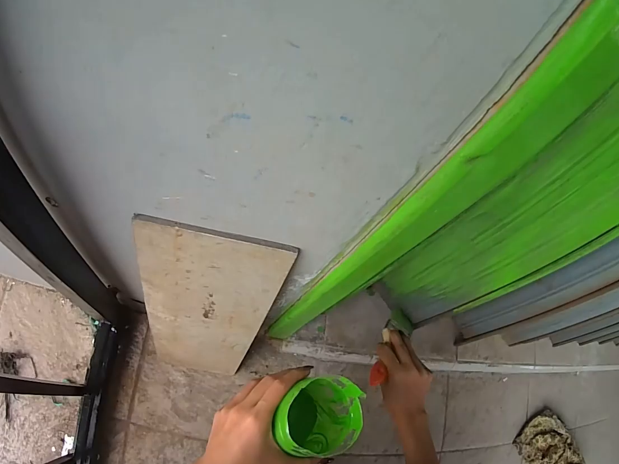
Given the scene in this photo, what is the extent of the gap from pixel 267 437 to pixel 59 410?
1.269 feet

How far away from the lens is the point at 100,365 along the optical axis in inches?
15.63

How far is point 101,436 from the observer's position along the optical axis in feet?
1.282

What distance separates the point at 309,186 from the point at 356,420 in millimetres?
239

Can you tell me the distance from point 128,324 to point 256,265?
0.354 meters

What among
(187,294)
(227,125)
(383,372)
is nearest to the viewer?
(227,125)

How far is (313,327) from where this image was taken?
1.870 feet

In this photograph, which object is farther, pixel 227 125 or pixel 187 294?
pixel 187 294

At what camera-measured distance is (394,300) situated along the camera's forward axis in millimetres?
563

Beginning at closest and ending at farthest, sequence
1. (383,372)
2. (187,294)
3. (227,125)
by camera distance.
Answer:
(227,125) < (187,294) < (383,372)

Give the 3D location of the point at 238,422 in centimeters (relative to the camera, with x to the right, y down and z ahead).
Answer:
(-5.9, 16.8, 26.8)

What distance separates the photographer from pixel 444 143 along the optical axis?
5.93 inches

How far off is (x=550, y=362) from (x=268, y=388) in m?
0.812

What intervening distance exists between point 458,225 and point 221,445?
0.353 meters

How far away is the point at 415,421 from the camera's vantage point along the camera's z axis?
409mm

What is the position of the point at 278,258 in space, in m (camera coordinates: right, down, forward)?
(-0.024, 0.020, 0.264)

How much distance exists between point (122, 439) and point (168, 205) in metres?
0.434

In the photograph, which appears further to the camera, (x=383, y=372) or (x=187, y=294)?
(x=383, y=372)

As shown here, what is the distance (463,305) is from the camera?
0.448 m

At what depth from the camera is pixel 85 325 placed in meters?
0.466

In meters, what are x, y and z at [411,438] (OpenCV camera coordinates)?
(0.148, 0.278, 0.400)

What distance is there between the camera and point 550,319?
51.9cm

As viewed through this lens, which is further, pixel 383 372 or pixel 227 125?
pixel 383 372
